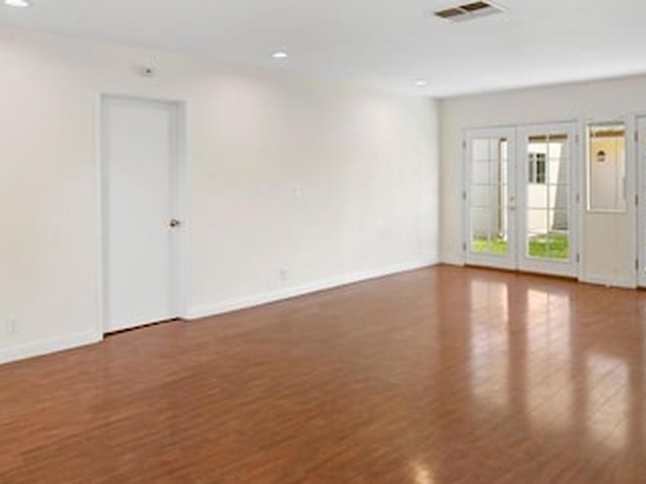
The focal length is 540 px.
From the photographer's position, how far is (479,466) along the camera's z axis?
118 inches

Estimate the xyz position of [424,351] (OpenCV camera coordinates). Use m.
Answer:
(0.79, 0.87, 4.74)

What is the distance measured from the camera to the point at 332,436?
10.6ft

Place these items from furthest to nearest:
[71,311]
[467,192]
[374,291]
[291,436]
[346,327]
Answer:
[467,192]
[374,291]
[346,327]
[71,311]
[291,436]

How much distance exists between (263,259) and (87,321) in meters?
2.13

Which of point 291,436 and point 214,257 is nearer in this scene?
point 291,436

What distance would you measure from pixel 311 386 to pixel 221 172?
2.61 meters

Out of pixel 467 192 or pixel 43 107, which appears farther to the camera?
pixel 467 192

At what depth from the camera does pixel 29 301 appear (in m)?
4.24

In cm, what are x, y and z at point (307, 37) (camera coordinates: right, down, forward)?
(-15, -177, 451)

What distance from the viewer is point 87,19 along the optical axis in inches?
148

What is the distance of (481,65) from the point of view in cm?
597

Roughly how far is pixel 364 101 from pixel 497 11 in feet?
11.7

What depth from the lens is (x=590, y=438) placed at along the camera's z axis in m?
3.34

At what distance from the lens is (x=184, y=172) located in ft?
17.3

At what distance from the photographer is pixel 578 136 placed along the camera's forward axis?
748cm

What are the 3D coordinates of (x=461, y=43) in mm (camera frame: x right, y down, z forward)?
(1213, -1804, 4895)

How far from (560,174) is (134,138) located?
18.7ft

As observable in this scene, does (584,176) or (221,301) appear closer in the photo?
(221,301)

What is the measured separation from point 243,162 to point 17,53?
2540 mm

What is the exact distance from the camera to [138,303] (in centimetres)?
522

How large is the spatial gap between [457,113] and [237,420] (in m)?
6.62

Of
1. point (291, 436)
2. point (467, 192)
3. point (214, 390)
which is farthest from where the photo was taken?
point (467, 192)
